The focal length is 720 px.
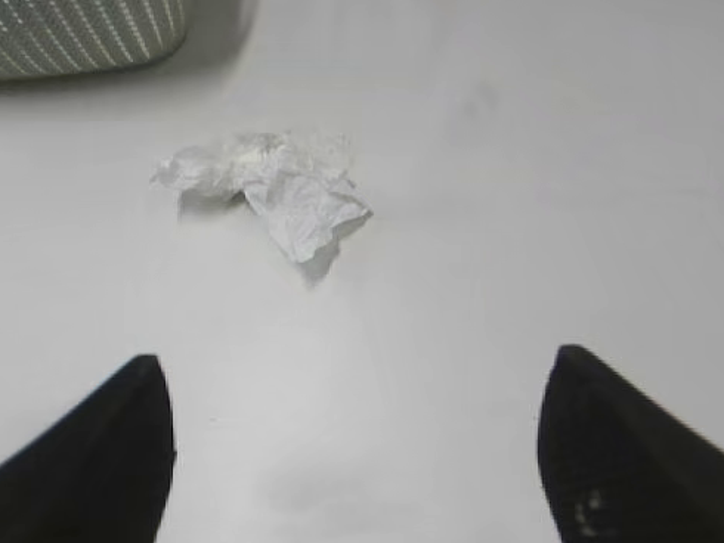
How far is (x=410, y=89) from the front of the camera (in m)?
0.416

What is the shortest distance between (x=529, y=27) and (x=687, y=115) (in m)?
0.105

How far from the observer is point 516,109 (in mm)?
403

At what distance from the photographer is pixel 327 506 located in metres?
0.320

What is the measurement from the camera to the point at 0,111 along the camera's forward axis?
1.438 ft

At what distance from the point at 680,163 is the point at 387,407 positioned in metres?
0.199

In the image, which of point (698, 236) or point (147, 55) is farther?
point (147, 55)

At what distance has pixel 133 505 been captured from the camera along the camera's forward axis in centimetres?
10.2

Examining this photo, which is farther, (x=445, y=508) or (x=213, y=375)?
(x=213, y=375)

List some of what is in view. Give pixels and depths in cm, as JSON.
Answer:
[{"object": "shorter crumpled white wad", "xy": [271, 192], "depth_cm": 37.2}]

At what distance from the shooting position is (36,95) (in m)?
0.441

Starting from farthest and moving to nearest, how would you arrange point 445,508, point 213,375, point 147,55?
point 147,55, point 213,375, point 445,508

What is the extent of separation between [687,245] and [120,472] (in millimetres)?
325

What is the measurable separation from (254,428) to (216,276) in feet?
0.273

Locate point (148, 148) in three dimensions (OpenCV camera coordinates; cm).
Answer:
(-12.2, -7.1, 41.5)

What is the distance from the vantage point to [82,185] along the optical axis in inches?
16.07

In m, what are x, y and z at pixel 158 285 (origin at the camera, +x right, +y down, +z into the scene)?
(-0.105, 0.007, 0.376)

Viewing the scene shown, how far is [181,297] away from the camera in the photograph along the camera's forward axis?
0.371m
